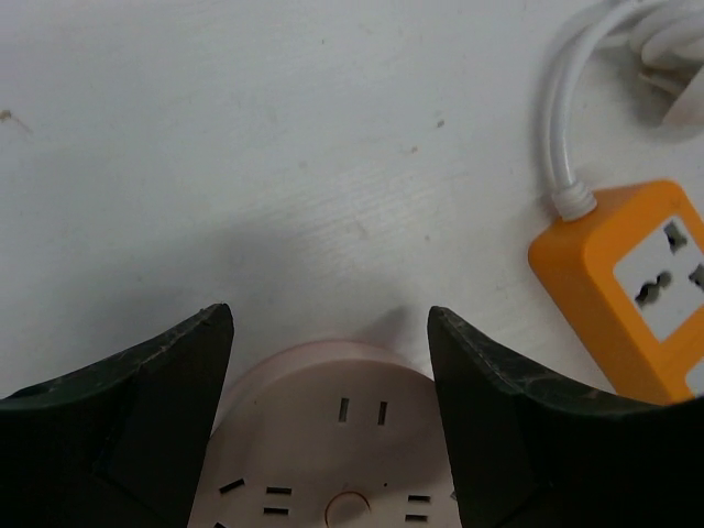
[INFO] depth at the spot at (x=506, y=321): 0.173 metres
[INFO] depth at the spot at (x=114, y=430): 0.076 metres
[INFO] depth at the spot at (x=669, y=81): 0.172 metres
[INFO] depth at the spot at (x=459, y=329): 0.117 metres
